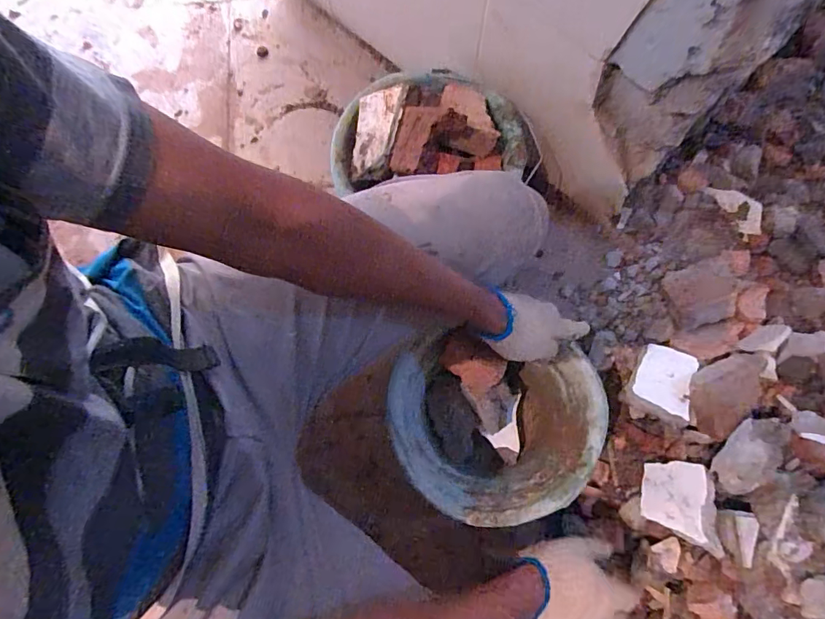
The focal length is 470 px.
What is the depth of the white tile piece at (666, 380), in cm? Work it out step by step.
Endpoints: (624, 389), (690, 414)
Physical size ~ 9.7 cm
Size in pixels = sqrt((690 - 624)**2 + (414 - 389)**2) = 71 px
Distance = focal length * physical size / size in pixels = 470 * 9.7 / 71 = 64.2 cm
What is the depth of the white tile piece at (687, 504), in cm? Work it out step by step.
Endpoints: (645, 464), (722, 557)
Physical size ~ 16.1 cm
Size in pixels = sqrt((722 - 645)**2 + (557 - 464)**2) = 121 px
Distance = focal length * physical size / size in pixels = 470 * 16.1 / 121 = 62.5 cm
